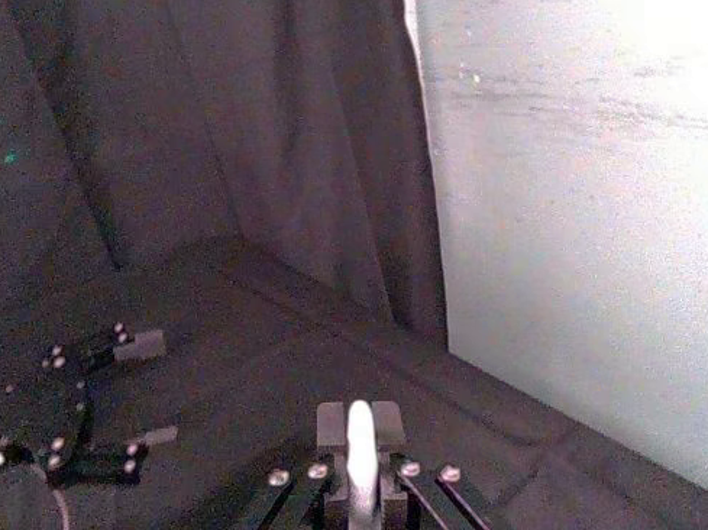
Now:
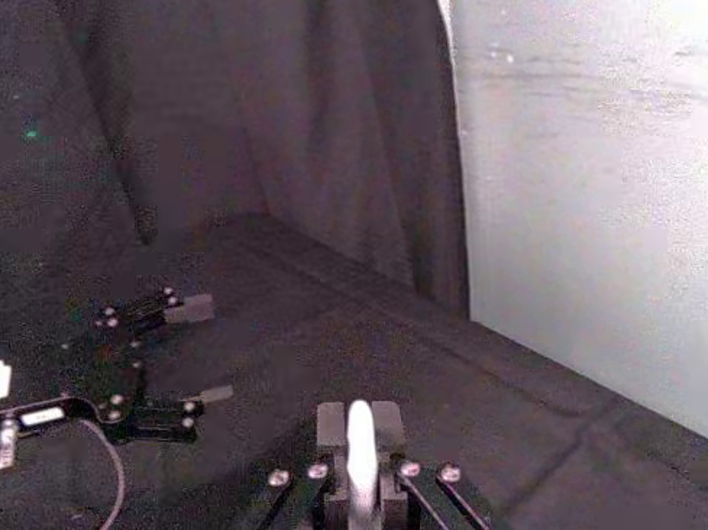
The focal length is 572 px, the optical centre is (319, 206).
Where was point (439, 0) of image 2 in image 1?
[406, 22]
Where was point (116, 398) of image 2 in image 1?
[57, 443]
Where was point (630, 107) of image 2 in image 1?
[594, 127]
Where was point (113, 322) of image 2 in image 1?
[60, 362]
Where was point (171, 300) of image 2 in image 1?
[121, 337]
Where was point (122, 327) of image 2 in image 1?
[68, 368]
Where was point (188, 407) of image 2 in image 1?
[131, 450]
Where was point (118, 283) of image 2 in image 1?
[85, 311]
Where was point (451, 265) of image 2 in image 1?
[426, 285]
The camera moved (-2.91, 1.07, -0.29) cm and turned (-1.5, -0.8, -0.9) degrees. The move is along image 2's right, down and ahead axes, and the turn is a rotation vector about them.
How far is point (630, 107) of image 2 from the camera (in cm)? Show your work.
In image 1: (594, 127)
Lens distortion: small
Corrected for the turn = (594, 127) rotated by (1.5, 0.8, 0.9) degrees = (606, 116)
Shift in x = 606 - 630 = -24 px
Pixels from centre = 606 - 319 = 287 px
Depth = (focal length · move right - pixels from centre · move ahead) / shift = (572 · (-2.91) - 287 · (-0.29)) / (-24) = (-1664.52 - (-83.23)) / (-24) = -1581.29 / (-24) = 65.9 cm
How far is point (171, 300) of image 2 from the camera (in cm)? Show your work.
In image 1: (121, 337)
Lens distortion: small
Corrected for the turn = (121, 337) rotated by (1.5, 0.8, 0.9) degrees = (129, 318)
Shift in x = 129 - 171 = -42 px
Pixels from centre = 129 - 319 = -190 px
Depth = (focal length · move right - pixels from centre · move ahead) / shift = (572 · (-2.91) - (-190) · (-0.29)) / (-42) = (-1664.52 - 55.1) / (-42) = -1719.62 / (-42) = 40.9 cm
